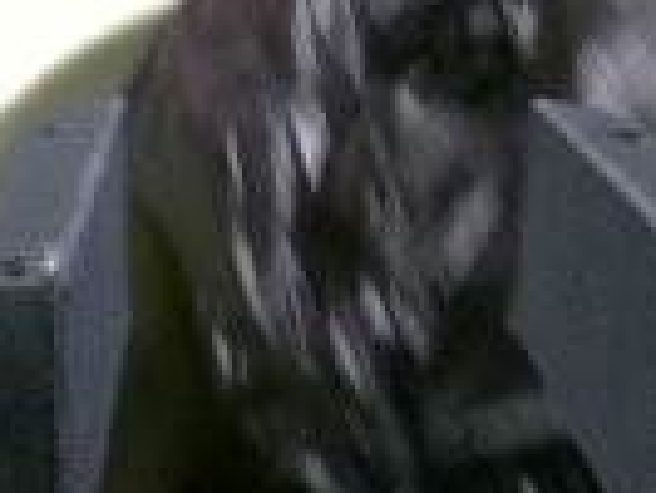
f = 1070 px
Relative to the camera, the spot at (648, 219) sits at a depth of 8 centimetres.
Relative to the camera, the spot at (599, 263) sits at a depth of 9 centimetres.
Relative to the camera, the spot at (135, 36) sits at a depth of 25 centimetres.
Relative to the camera, the spot at (17, 387) sits at a depth of 7 centimetres.
Relative to the camera, the spot at (619, 234) sits at a depth of 9 centimetres.
